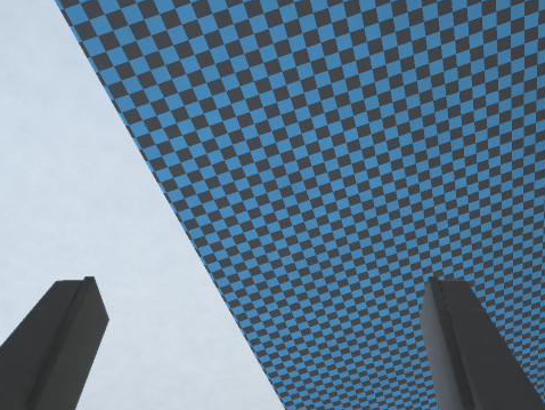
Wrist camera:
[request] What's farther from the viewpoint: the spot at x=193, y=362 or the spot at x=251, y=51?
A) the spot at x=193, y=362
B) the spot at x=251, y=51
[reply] A) the spot at x=193, y=362
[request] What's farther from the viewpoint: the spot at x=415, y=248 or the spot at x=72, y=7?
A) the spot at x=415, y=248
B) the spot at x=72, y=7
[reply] A) the spot at x=415, y=248
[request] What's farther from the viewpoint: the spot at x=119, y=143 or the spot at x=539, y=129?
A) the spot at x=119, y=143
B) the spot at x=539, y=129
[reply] A) the spot at x=119, y=143
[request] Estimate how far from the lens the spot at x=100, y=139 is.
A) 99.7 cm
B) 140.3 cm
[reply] B) 140.3 cm
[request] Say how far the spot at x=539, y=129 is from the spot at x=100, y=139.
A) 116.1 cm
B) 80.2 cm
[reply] A) 116.1 cm
